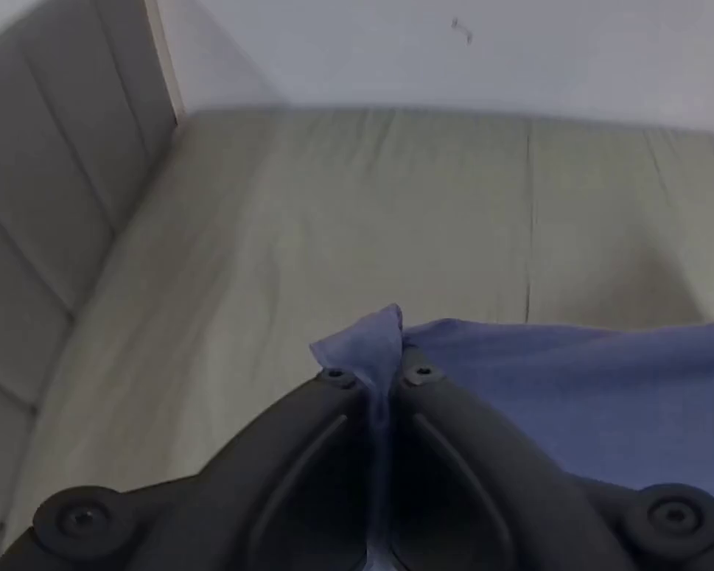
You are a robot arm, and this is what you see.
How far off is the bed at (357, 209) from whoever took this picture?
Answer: 24.6 inches
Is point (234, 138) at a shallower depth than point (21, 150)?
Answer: no
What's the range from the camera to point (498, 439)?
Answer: 3.0 inches
